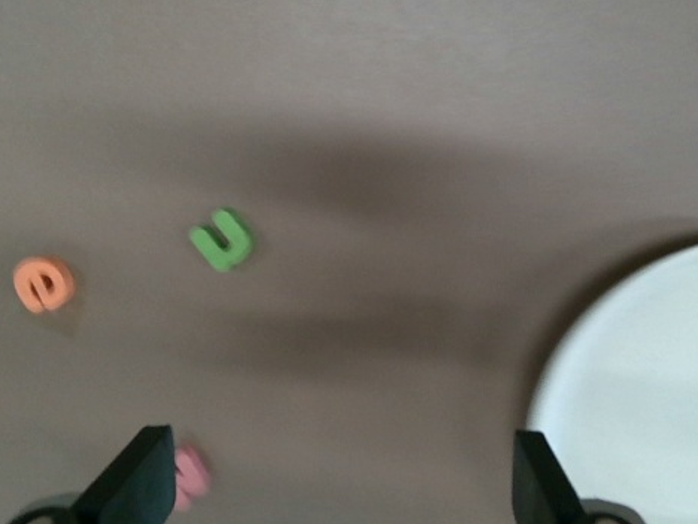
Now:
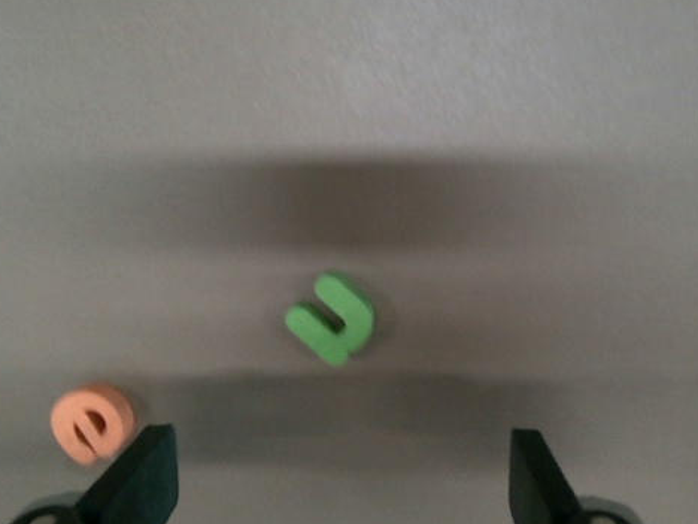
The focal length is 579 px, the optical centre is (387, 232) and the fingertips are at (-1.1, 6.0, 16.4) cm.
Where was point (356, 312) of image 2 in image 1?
[240, 238]
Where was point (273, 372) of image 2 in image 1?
[176, 269]
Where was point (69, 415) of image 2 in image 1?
[27, 275]
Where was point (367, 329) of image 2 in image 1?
[246, 251]
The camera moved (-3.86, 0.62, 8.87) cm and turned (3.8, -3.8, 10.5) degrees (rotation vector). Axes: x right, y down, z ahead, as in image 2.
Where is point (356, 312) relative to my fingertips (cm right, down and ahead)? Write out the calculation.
In image 1: (240, 238)
Lens distortion: small
Without the rotation = (240, 238) rotated by (-3.8, 3.8, -10.5) degrees = (287, 299)
Disparity in x = 287 - 356 = -69 px
Pixels from centre = 287 - 387 = -100 px
Depth = (focal length * move right - pixels from centre * move ahead) / disparity = (579 * (-3.86) - (-100) * 8.87) / (-69) = (-2234.94 - (-887)) / (-69) = -1347.94 / (-69) = 19.5 cm
Right of the camera = (x - centre x) * depth / focal length = (356 - 387) * 19.5 / 579 = -1.0 cm
Down from the camera = (y - centre y) * depth / focal length = (312 - 232) * 19.5 / 579 = 2.7 cm
From the fingertips = (right, down, depth) - fingertips = (-1.0, 2.7, 19.5) - (-1.1, 6.0, 16.4) = (0.1, -3.3, 3.1) cm
Would the fingertips close on that exact spot? no
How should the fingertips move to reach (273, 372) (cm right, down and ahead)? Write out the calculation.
In image 1: (176, 269)
Lens distortion: small
Without the rotation = (176, 269) rotated by (-3.8, 3.8, -10.5) degrees = (230, 340)
Disparity in x = 230 - 273 = -43 px
Pixels from centre = 230 - 387 = -157 px
Depth = (focal length * move right - pixels from centre * move ahead) / disparity = (579 * (-3.86) - (-157) * 8.87) / (-43) = (-2234.94 - (-1392.59)) / (-43) = -842.35 / (-43) = 19.6 cm
Right of the camera = (x - centre x) * depth / focal length = (273 - 387) * 19.6 / 579 = -3.9 cm
Down from the camera = (y - centre y) * depth / focal length = (372 - 232) * 19.6 / 579 = 4.7 cm
From the fingertips = (right, down, depth) - fingertips = (-3.9, 4.7, 19.6) - (-1.1, 6.0, 16.4) = (-2.8, -1.3, 3.2) cm
Would the fingertips close on that exact spot? no
